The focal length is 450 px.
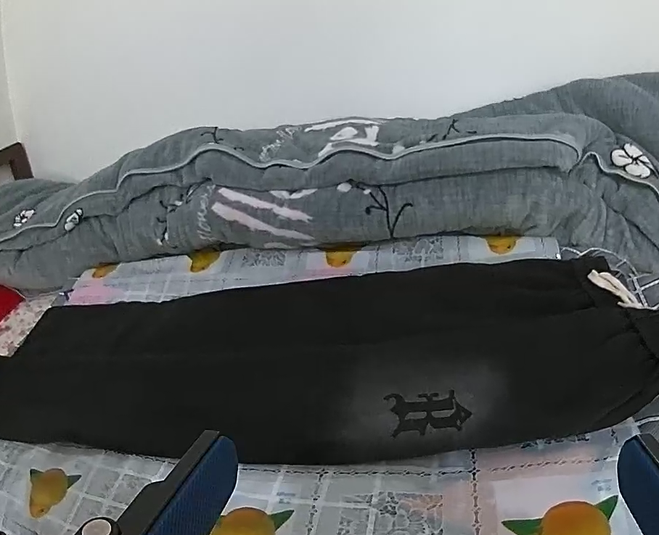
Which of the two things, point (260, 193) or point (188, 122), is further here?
point (188, 122)

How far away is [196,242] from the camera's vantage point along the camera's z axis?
0.75m

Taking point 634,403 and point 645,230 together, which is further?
point 645,230

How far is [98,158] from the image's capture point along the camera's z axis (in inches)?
43.33

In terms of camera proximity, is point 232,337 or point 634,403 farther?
point 232,337

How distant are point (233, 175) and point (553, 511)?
25.67 inches

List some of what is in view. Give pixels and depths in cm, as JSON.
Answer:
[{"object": "embroidered emblem", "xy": [431, 412], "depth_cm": 34.5}]

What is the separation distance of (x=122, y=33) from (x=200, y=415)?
986 millimetres

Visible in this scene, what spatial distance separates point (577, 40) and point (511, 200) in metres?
0.45

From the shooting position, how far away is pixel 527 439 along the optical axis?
300 millimetres

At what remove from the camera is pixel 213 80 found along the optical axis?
3.067 feet

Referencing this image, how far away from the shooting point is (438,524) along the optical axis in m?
0.27

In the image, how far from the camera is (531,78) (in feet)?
2.51

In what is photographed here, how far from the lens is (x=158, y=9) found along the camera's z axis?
0.89 metres

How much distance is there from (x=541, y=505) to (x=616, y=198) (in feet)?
1.50

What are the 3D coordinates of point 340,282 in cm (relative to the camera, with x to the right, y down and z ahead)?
(1.4, 2.0, 61.5)

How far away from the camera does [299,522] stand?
0.973ft

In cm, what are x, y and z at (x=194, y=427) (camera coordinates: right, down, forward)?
(-13.4, 14.5, 39.3)
